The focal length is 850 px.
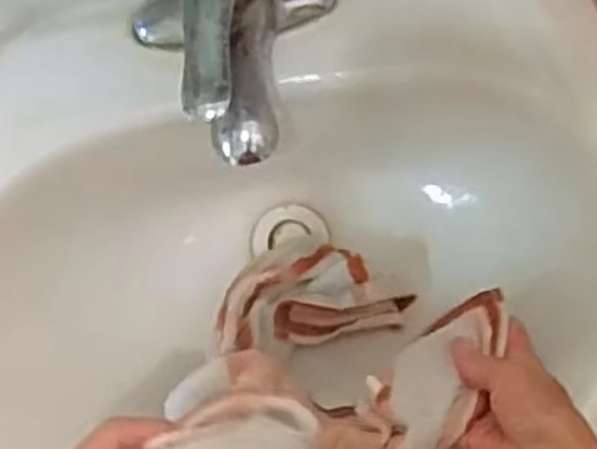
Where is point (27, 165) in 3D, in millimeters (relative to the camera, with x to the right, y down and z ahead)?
(-169, -37, 545)

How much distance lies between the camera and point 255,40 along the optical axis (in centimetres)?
49.5

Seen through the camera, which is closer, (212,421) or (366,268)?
(212,421)

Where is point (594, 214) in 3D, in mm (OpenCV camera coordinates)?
(183, -6, 512)

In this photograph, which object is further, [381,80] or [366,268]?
[366,268]

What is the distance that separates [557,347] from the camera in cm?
52.0

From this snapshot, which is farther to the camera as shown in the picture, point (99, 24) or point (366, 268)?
point (366, 268)

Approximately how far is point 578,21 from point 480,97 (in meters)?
0.076

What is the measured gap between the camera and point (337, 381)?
60.8 centimetres

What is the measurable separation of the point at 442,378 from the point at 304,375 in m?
0.137

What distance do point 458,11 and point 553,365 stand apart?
0.751 feet

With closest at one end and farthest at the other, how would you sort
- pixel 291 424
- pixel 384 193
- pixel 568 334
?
pixel 291 424, pixel 568 334, pixel 384 193

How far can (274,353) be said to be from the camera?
1.974ft

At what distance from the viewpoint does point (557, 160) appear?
0.520 metres

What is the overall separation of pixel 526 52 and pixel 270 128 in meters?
0.174

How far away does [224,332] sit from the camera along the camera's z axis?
22.88 inches

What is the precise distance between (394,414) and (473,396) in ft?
0.159

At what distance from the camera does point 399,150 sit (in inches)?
22.13

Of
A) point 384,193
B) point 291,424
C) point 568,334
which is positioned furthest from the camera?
point 384,193

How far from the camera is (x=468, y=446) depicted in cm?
48.4

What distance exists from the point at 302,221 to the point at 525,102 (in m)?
0.210

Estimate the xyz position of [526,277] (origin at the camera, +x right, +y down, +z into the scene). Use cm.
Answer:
(14.6, 3.4, 53.2)

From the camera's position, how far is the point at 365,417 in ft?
1.703
